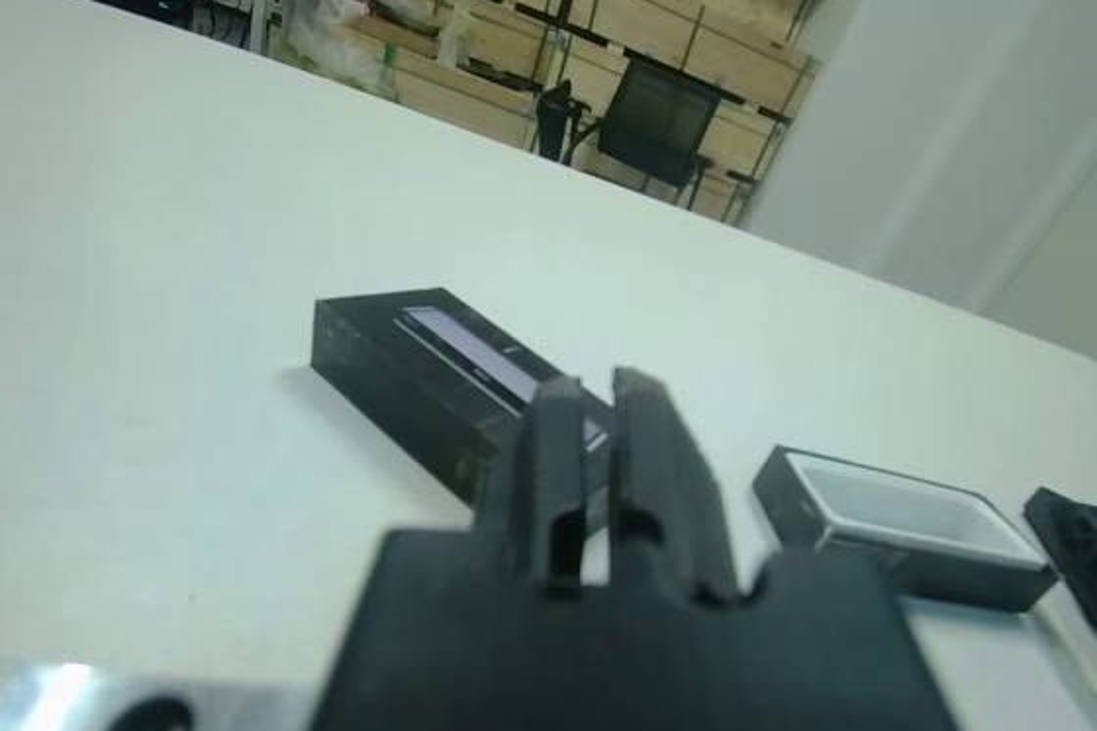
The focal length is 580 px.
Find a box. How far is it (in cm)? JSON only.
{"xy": [943, 543], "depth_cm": 21.0}
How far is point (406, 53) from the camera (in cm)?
236.4
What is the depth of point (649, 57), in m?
2.562
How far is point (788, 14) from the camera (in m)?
2.741
